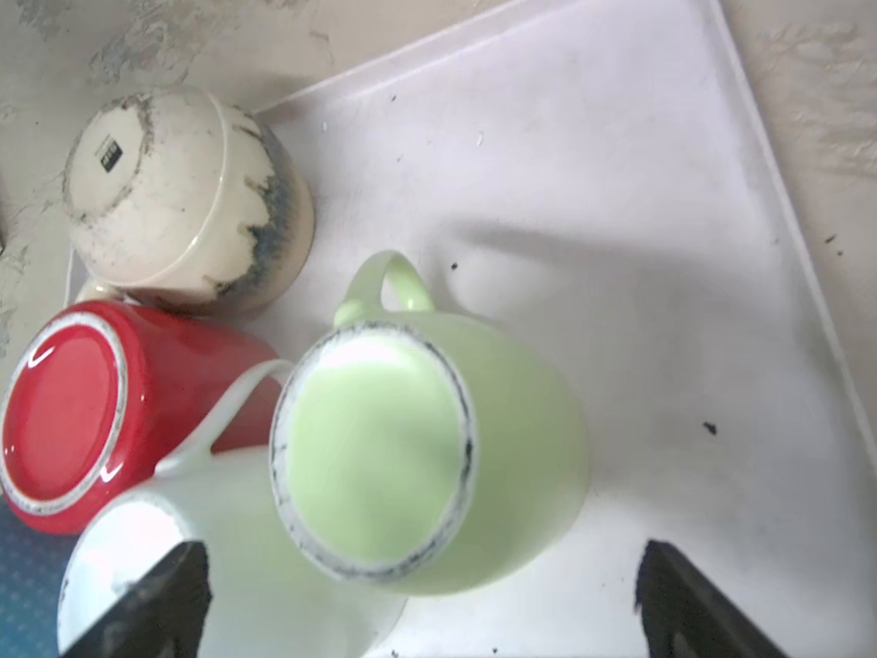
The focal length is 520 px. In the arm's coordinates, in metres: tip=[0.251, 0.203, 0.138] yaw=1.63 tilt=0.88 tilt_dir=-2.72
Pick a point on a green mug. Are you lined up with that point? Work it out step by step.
Green mug: pixel (429, 429)
Going straight down, the gripper lands at: (459, 562)
Error right in the picture ≈ -0.005 m
Error up in the picture ≈ 0.026 m
Picture right, in the arm's axes = (cos(yaw), sin(yaw)) = (cos(1.63), sin(1.63)) = (-0.059, 0.998)
Picture up, in the arm's axes = (-sin(yaw), cos(yaw)) = (-0.998, -0.059)
Move = error right × picture right + error up × picture up = -0.005 × (-0.059, 0.998) + 0.026 × (-0.998, -0.059) = (-0.026, -0.007) m
Target = tip + move = (0.251, 0.203) + (-0.026, -0.007) = (0.225, 0.196) m
Length of the move = √((-0.026)² + (-0.007)²) = 0.027 m
Lined up (within 0.02 m)? 0.027 ≥ 0.02, so no
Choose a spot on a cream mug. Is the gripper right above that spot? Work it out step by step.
Cream mug: pixel (182, 187)
Going straight down, the gripper lands at: (459, 562)
Error right in the picture ≈ -0.118 m
Error up in the picture ≈ 0.119 m
Picture right, in the arm's axes = (cos(yaw), sin(yaw)) = (cos(1.63), sin(1.63)) = (-0.059, 0.998)
Picture up, in the arm's axes = (-sin(yaw), cos(yaw)) = (-0.998, -0.059)
Move = error right × picture right + error up × picture up = -0.118 × (-0.059, 0.998) + 0.119 × (-0.998, -0.059) = (-0.112, -0.125) m
Target = tip + move = (0.251, 0.203) + (-0.112, -0.125) = (0.139, 0.078) m
Length of the move = √((-0.112)² + (-0.125)²) = 0.168 m
Lined up (within 0.02 m)? 0.168 ≥ 0.02, so no
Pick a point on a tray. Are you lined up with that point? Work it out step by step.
Tray: pixel (548, 148)
Going straight down, the gripper lands at: (459, 562)
Error right in the picture ≈ 0.016 m
Error up in the picture ≈ 0.149 m
Picture right, in the arm's axes = (cos(yaw), sin(yaw)) = (cos(1.63), sin(1.63)) = (-0.059, 0.998)
Picture up, in the arm's axes = (-sin(yaw), cos(yaw)) = (-0.998, -0.059)
Move = error right × picture right + error up × picture up = 0.016 × (-0.059, 0.998) + 0.149 × (-0.998, -0.059) = (-0.150, 0.007) m
Target = tip + move = (0.251, 0.203) + (-0.150, 0.007) = (0.101, 0.210) m
Length of the move = √((-0.150)² + 0.007²) = 0.150 m
Lined up (within 0.02 m)? 0.150 ≥ 0.02, so no
